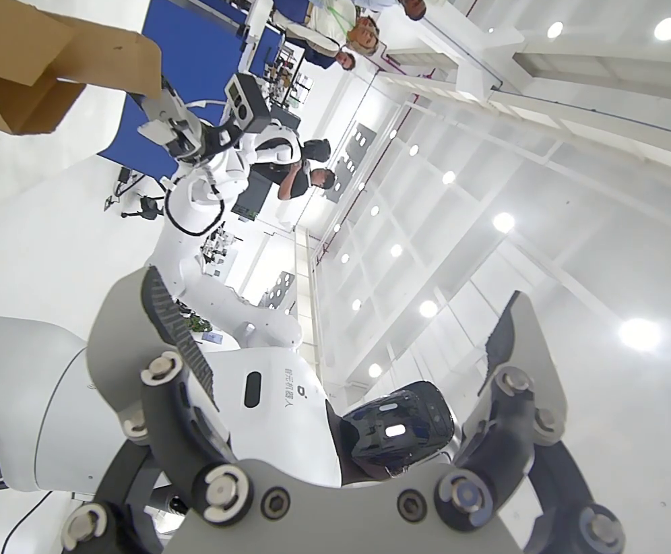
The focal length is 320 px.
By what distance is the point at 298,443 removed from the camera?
1.560ft

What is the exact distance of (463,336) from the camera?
5368 millimetres

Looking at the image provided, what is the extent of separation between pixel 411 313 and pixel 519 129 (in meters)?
3.863

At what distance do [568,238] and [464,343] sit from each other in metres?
2.203

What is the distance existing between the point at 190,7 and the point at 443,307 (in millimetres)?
5717

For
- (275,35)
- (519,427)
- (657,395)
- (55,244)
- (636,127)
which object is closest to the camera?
(519,427)

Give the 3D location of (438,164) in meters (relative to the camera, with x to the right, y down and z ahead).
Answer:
(2.234, -2.436, 6.944)

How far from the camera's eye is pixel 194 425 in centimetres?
7.3

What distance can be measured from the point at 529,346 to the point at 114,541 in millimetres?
111

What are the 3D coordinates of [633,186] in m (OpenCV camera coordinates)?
(3.829, -1.169, 3.883)

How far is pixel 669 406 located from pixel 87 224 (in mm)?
5673

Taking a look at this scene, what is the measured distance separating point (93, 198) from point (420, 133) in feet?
23.352

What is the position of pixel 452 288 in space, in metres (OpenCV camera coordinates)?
(2.202, 0.210, 6.022)

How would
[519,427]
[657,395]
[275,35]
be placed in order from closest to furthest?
[519,427]
[275,35]
[657,395]

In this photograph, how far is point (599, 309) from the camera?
150.56 inches

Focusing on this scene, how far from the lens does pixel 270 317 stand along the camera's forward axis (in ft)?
2.424

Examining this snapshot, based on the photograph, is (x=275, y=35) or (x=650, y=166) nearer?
(x=275, y=35)

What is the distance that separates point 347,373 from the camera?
6940 millimetres

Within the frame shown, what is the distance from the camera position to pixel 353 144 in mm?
8056

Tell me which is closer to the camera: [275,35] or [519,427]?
[519,427]

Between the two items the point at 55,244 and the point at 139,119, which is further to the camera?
the point at 55,244

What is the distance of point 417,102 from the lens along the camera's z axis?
8.060 m

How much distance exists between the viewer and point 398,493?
5.9 cm
